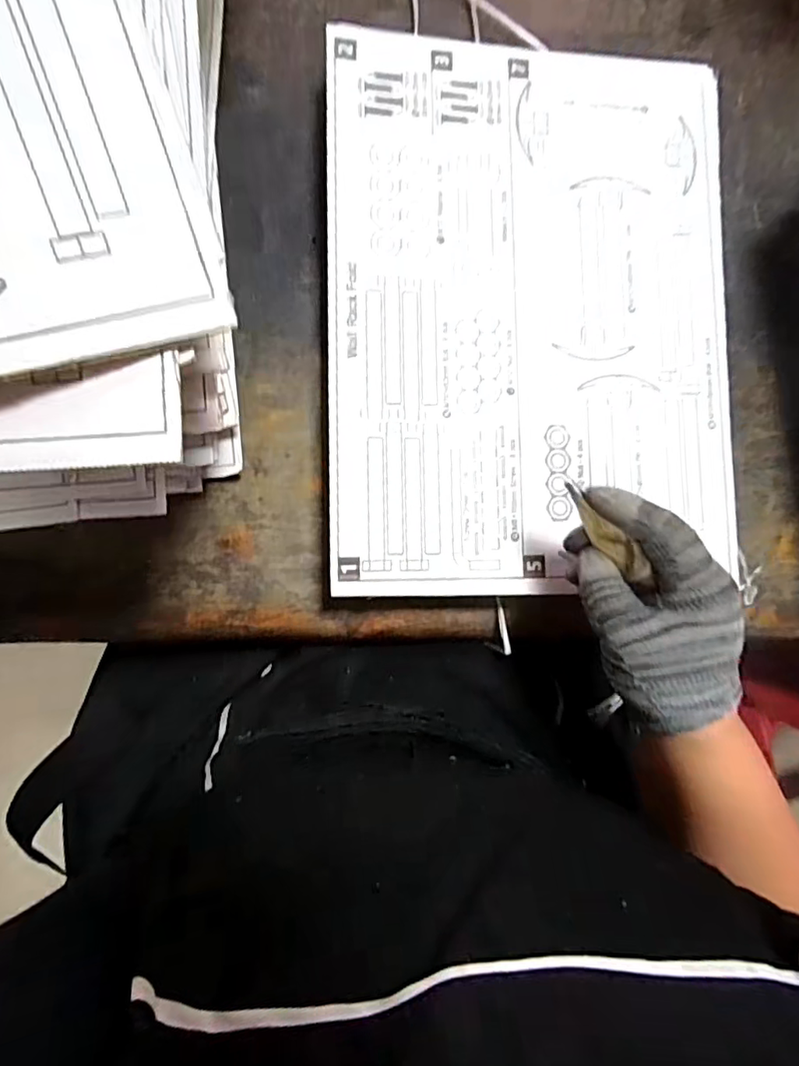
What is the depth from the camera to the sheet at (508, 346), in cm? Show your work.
Opposite edges: (515, 46), (515, 597)
Physical span parallel to the image plane ≈ 37.5 cm
Span in pixels = 597 - 46 = 551 px
Focal length ≈ 570 px
Depth = focal length × physical span / span in pixels = 570 × 37.5 / 551 = 38.8 cm
